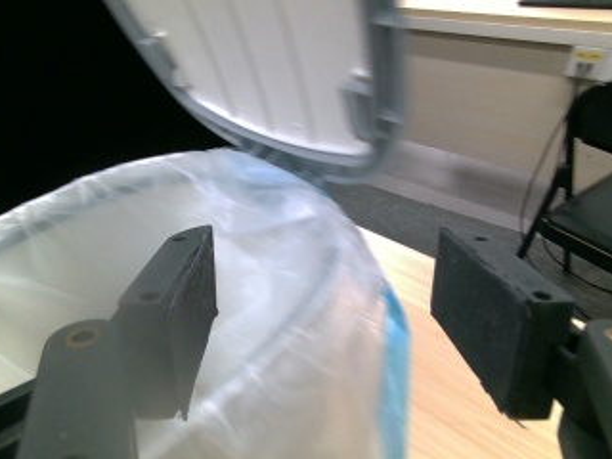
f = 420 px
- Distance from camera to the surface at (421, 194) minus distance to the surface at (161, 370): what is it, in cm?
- 180 cm
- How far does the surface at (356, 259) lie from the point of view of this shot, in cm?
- 20 cm
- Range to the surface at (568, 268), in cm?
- 137 cm
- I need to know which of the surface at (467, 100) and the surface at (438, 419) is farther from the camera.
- the surface at (467, 100)
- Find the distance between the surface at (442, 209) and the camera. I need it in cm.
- 182 cm
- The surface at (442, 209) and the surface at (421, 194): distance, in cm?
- 12 cm
